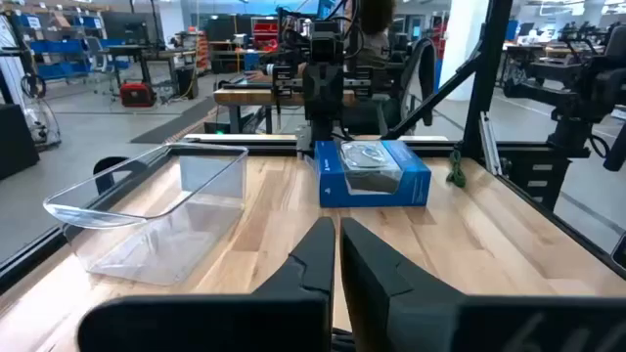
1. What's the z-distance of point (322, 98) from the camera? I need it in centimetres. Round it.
64 centimetres
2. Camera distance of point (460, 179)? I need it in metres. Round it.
0.60 metres
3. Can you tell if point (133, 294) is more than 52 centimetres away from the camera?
no
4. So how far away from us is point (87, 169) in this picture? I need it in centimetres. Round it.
257 centimetres
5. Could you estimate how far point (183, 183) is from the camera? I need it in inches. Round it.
21 inches
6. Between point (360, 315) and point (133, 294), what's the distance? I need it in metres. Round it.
0.36 metres
